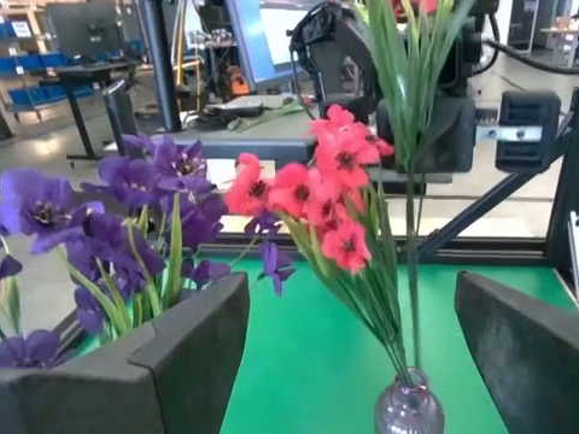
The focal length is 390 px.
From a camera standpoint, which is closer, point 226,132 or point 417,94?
point 417,94

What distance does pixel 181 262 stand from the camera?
20.8cm

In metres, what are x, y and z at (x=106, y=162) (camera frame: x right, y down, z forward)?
(-0.072, -0.022, 0.161)

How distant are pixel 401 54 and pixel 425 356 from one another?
393 millimetres

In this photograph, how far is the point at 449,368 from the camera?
465 millimetres

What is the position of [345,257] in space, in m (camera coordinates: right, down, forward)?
(0.034, 0.024, 0.233)

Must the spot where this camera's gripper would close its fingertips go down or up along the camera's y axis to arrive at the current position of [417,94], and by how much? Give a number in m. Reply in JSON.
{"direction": "up", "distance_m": 0.097}

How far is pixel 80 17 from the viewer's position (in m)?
3.489

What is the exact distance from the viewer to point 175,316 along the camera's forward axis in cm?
7.8

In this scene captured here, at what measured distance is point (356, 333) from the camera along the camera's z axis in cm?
53.6

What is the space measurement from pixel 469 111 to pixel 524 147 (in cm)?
5.2

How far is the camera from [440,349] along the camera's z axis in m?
0.494

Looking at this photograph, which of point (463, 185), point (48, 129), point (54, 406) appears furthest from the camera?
point (48, 129)

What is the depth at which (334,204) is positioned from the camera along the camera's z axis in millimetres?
223

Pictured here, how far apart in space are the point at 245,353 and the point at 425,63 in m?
0.429

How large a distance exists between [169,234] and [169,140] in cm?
5.1

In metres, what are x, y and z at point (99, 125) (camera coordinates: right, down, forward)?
(-2.065, -0.995, 4.436)

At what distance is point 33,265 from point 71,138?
2.809m

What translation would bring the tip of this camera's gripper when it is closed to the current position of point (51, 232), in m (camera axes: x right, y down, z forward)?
(-0.099, -0.015, 0.029)

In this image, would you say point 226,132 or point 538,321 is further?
point 226,132

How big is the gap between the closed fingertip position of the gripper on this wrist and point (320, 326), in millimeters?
470

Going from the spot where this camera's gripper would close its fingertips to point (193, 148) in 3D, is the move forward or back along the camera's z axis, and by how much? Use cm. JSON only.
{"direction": "forward", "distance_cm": 7.2}

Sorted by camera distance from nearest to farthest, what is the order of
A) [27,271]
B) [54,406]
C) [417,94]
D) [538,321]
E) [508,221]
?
[54,406] → [538,321] → [417,94] → [508,221] → [27,271]

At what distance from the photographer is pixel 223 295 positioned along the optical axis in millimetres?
89

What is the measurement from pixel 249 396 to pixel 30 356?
12.96 inches

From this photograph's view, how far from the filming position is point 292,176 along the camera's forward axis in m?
0.217

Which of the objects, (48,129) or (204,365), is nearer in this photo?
(204,365)
